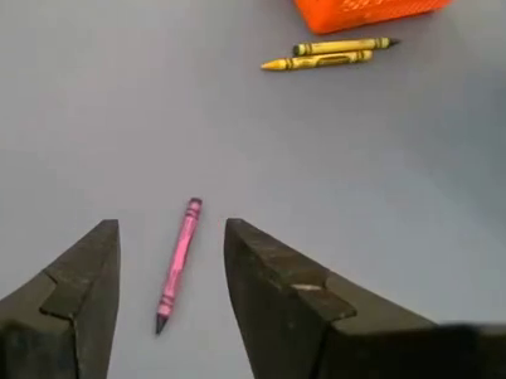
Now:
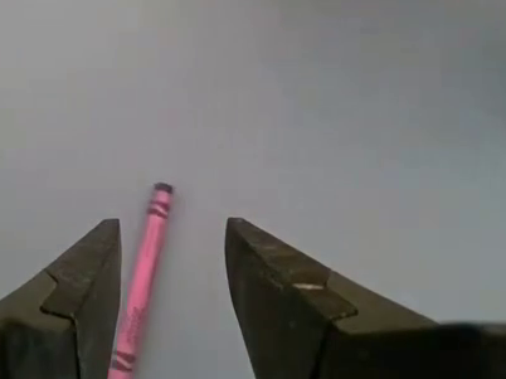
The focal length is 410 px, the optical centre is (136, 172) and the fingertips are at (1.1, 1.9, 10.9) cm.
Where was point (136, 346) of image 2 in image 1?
[175, 293]
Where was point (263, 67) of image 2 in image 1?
[266, 129]
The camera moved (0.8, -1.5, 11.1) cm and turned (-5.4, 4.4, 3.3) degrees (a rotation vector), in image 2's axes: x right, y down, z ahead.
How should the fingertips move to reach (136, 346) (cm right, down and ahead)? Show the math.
In image 1: (175, 293)
Lens distortion: small
With the camera's turn undone = (175, 293) rotated by (5.4, -4.4, -3.3) degrees = (148, 250)
Disparity in y = 250 - 346 = -96 px
Pixels from centre = 250 - 172 = 78 px
Depth = (focal length * move down - pixels from centre * move ahead) / disparity = (410 * (-1.5) - 78 * 11.1) / (-96) = (-615 - 865.8) / (-96) = -1480.8 / (-96) = 15.4 cm
Right of the camera = (x - centre x) * depth / focal length = (136 - 136) * 15.4 / 410 = 0.0 cm
Down from the camera = (y - centre y) * depth / focal length = (346 - 172) * 15.4 / 410 = 6.5 cm
Offset = (right, down, depth) - fingertips = (0.0, 6.5, 15.4) - (1.1, 1.9, 10.9) = (-1.1, 4.6, 4.5) cm
Would the fingertips close on that exact spot? no
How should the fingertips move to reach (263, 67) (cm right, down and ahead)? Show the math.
In image 1: (266, 129)
Lens distortion: small
With the camera's turn undone = (266, 129) rotated by (5.4, -4.4, -3.3) degrees = (230, 84)
Disparity in x = 230 - 263 = -33 px
Pixels from centre = 230 - 136 = 94 px
Depth = (focal length * move right - pixels from centre * move ahead) / disparity = (410 * 0.8 - 94 * 11.1) / (-33) = (328 - 1043.4) / (-33) = -715.4 / (-33) = 21.7 cm
Right of the camera = (x - centre x) * depth / focal length = (263 - 136) * 21.7 / 410 = 6.7 cm
Down from the camera = (y - centre y) * depth / focal length = (67 - 172) * 21.7 / 410 = -5.6 cm
Offset = (right, down, depth) - fingertips = (6.7, -5.6, 21.7) - (1.1, 1.9, 10.9) = (5.6, -7.5, 10.8) cm
Would the fingertips close on that exact spot? no
